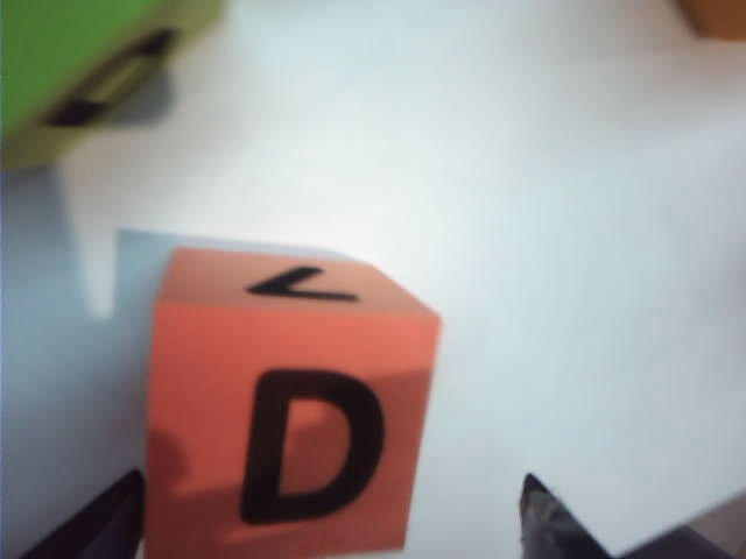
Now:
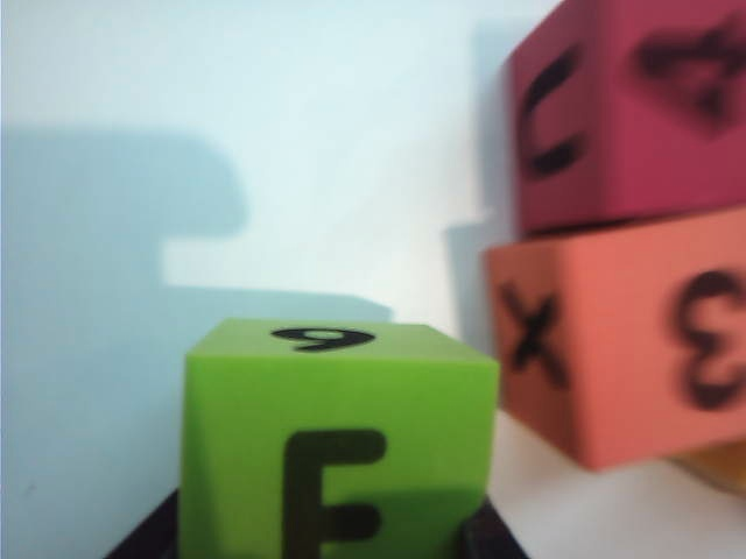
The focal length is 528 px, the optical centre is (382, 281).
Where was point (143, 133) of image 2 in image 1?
out of view
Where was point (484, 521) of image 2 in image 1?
on the gripper
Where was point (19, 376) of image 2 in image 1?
out of view
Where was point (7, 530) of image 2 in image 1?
out of view
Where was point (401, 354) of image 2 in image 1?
moved
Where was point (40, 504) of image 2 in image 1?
out of view
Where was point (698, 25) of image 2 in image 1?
out of view
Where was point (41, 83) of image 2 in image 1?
out of view
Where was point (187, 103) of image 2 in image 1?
out of view
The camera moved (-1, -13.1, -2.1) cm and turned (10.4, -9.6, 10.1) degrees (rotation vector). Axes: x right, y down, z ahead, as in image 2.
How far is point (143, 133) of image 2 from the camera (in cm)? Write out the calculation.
Same point in image 1: out of view, so can't triangulate
Estimated depth ≈ 14.0 cm
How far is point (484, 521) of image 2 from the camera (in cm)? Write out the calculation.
Same point in image 1: it moves with the camera, so can't triangulate
Estimated depth ≈ 8.3 cm
